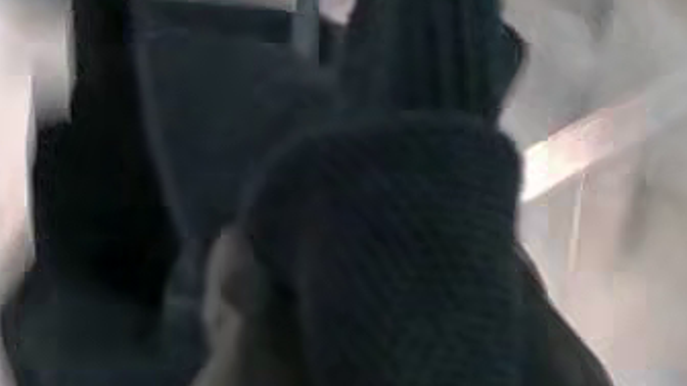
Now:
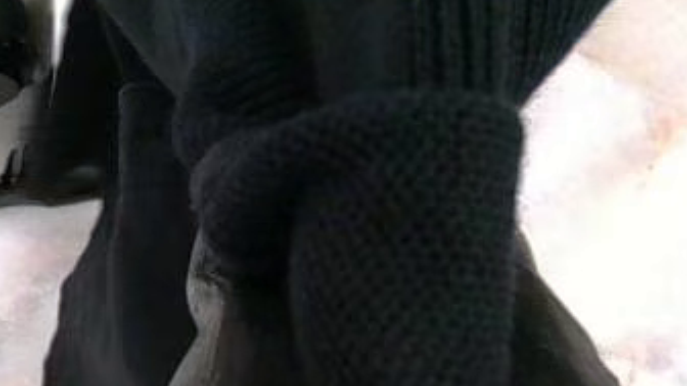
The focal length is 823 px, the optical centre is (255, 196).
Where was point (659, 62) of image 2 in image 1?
hidden
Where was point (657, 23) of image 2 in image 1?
hidden
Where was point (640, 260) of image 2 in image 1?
out of view
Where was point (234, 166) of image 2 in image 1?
on the gripper
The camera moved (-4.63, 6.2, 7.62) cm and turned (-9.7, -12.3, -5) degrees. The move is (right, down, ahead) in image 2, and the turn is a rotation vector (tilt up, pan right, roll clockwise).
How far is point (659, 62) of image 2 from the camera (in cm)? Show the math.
In image 1: hidden, so can't triangulate
Estimated depth ≈ 88.2 cm
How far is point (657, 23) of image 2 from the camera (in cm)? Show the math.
In image 1: hidden, so can't triangulate
Estimated depth ≈ 89.4 cm
